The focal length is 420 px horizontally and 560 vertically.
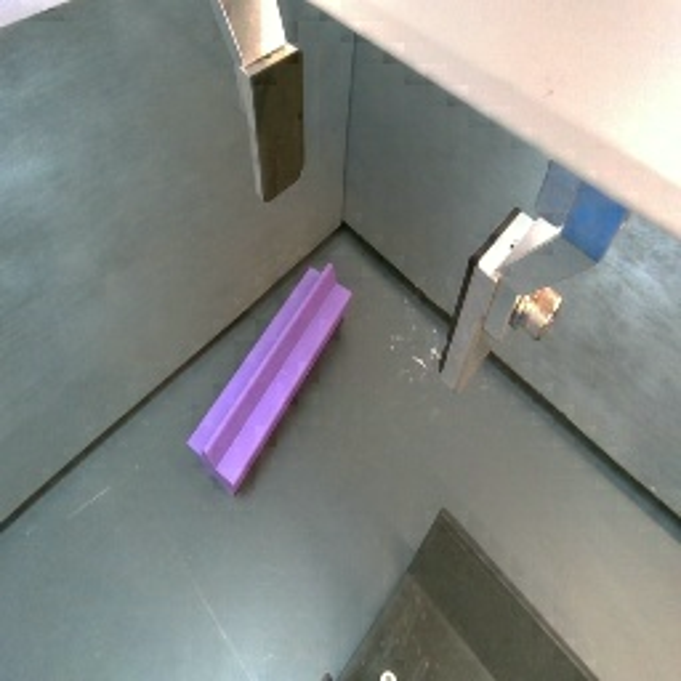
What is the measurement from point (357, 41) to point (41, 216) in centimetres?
30.0

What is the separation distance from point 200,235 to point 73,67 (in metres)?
0.121

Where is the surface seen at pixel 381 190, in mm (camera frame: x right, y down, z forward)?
(46, -108, 390)

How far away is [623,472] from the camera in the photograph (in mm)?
302

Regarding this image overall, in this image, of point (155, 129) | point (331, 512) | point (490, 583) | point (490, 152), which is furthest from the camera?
point (490, 152)

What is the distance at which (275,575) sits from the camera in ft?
0.892

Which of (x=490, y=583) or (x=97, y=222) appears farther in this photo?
(x=97, y=222)

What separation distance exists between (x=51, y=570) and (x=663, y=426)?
41.8 cm

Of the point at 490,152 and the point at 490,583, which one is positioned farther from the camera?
the point at 490,152

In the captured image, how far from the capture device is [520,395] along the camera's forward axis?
33.3 centimetres

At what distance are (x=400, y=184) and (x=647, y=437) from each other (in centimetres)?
24.2

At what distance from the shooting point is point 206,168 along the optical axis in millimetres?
341

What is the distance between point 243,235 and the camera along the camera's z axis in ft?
1.180

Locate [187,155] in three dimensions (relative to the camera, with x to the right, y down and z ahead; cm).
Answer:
(-11.6, -11.3, 33.3)

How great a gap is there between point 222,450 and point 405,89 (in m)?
0.287

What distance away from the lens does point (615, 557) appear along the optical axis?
0.274 m

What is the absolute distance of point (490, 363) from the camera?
1.136 ft

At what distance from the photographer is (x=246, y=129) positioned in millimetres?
356

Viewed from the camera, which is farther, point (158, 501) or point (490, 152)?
point (490, 152)

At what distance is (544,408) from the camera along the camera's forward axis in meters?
0.326

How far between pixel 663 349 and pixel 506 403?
0.346 ft

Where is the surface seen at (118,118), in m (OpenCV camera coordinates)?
(-0.159, -0.126, 0.307)

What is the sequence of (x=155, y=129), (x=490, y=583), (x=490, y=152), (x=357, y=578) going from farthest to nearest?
(x=490, y=152)
(x=155, y=129)
(x=357, y=578)
(x=490, y=583)
